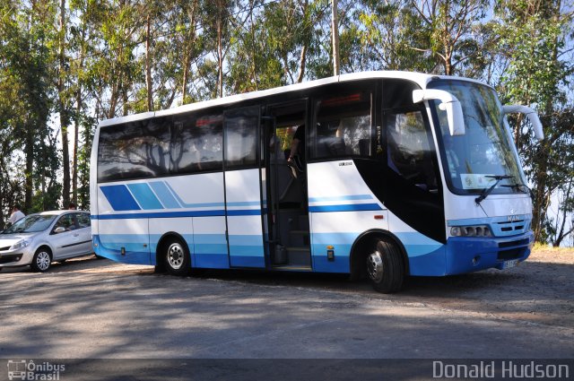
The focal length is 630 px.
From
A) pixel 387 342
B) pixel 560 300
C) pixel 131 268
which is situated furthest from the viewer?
pixel 131 268

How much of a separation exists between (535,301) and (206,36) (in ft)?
79.4

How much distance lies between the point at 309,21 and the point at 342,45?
97.7 inches

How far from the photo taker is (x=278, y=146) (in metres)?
11.1

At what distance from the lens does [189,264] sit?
40.2 ft

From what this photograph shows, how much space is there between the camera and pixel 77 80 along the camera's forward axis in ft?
95.9

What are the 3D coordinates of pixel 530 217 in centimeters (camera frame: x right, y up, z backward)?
(373, -41, -964)

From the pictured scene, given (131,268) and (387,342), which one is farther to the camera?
(131,268)

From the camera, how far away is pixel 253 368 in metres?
5.54

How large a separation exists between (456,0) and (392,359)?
22991 millimetres

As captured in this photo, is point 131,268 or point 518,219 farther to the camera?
point 131,268

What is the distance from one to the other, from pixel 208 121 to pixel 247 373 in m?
7.12

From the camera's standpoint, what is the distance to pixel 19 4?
97.6ft

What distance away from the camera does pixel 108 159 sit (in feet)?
45.0

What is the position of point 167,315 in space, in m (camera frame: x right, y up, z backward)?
(-1.55, -1.61, -8.13)

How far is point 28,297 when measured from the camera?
1017cm

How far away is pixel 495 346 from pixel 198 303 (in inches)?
173

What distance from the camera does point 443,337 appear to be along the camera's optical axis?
250 inches

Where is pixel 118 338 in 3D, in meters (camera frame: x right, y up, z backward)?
(-1.85, -1.63, -6.93)

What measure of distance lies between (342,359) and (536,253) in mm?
10045

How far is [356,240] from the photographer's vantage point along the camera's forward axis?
946 centimetres

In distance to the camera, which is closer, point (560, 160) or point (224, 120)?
point (224, 120)

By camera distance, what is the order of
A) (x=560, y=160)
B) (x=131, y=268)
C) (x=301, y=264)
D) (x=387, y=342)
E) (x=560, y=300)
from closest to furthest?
(x=387, y=342) → (x=560, y=300) → (x=301, y=264) → (x=131, y=268) → (x=560, y=160)
